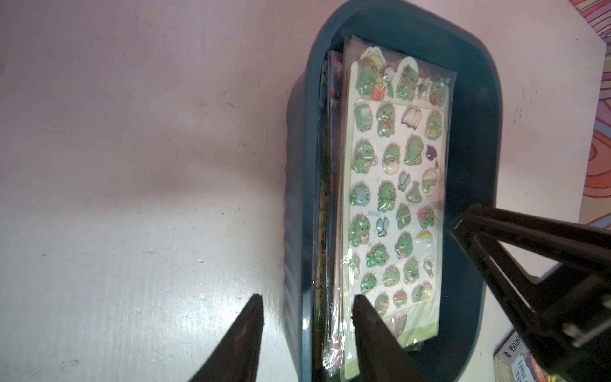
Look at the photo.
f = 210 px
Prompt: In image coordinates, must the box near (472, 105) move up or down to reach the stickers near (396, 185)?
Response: Down

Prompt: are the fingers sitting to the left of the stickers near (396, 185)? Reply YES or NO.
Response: YES

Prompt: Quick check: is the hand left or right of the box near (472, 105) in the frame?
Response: Left

